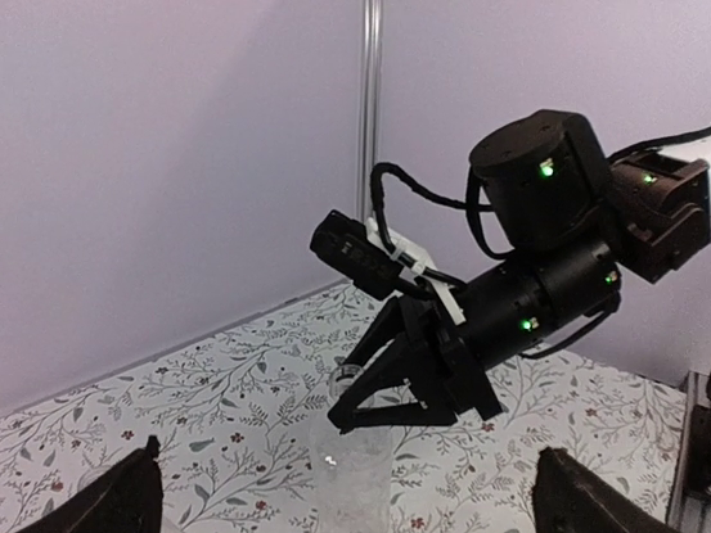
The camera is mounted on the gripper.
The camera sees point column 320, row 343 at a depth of 70.9 cm.
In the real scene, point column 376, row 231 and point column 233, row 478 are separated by 34.7 cm, point to point.
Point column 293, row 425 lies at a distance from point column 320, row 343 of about 20.0 cm.
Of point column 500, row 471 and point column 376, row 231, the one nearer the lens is point column 376, row 231.
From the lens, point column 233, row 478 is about 43.2 cm away.
